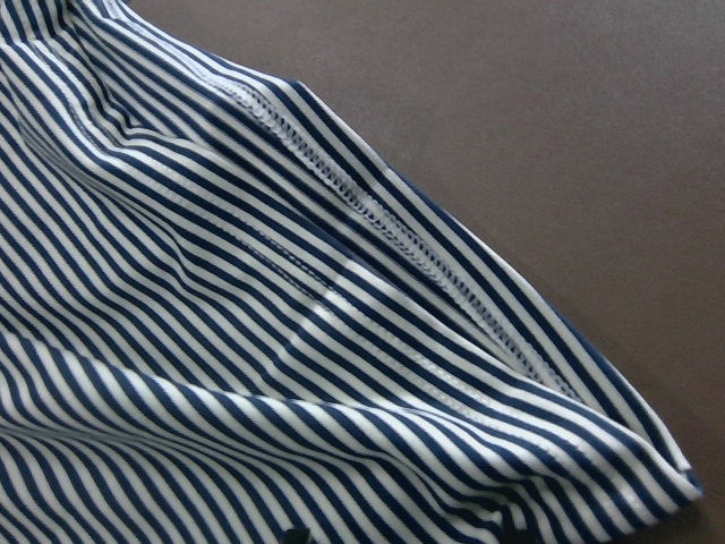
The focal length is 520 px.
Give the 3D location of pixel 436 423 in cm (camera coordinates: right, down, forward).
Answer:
(2.1, 4.5, 15.4)

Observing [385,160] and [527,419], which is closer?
[527,419]

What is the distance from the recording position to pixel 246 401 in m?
0.16

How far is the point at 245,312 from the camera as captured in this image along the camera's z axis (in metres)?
0.18

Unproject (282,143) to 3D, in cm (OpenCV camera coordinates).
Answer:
(-2.8, -4.4, 18.1)

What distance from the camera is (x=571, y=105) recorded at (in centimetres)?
18.4

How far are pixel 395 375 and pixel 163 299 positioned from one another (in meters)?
0.09

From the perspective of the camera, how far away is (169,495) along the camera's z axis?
170 mm

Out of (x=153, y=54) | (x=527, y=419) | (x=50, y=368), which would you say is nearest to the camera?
(x=527, y=419)

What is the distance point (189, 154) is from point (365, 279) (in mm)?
76

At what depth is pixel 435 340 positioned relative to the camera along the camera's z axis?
16.6 cm

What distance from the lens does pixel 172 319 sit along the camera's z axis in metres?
0.18

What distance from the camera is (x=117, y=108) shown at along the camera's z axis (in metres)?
0.21

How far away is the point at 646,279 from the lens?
0.16 meters

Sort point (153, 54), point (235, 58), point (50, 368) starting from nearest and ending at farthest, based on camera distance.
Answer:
point (50, 368)
point (153, 54)
point (235, 58)

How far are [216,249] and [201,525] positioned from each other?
0.292ft

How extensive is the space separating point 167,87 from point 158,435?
0.405 ft

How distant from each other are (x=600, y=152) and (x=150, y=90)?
16.6 centimetres

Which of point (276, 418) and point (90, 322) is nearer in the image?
point (276, 418)

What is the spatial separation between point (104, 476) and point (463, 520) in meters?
0.12

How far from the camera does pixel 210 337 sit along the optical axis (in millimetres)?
181

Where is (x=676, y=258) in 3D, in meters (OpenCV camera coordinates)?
(0.097, -0.003, 0.162)

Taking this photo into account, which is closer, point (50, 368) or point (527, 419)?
point (527, 419)
